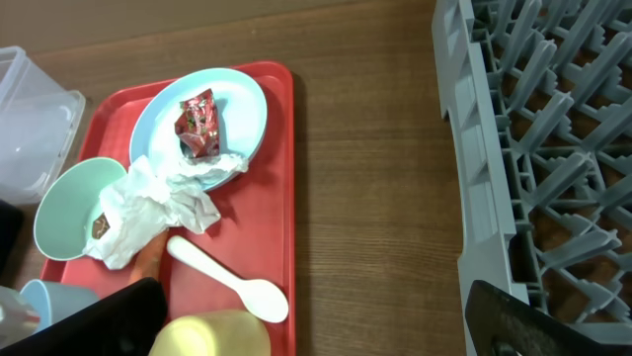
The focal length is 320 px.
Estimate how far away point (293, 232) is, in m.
0.316
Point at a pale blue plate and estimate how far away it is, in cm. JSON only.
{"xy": [238, 93], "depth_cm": 41.5}
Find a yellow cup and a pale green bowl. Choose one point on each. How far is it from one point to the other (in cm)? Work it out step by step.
Yellow cup: at (224, 332), depth ≈ 23.6 cm
Pale green bowl: at (69, 211), depth ≈ 37.7 cm
Gap in the image plane ≈ 23.6 cm
Depth gap = 37.7 - 23.6 = 14.1 cm
Straight-line distance = √(gap in the image plane² + depth gap²) = √(23.6² + 14.1²) = 27.5 cm
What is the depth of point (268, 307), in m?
0.292
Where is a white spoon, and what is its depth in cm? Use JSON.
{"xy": [264, 300], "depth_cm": 29.5}
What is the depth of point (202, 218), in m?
0.338
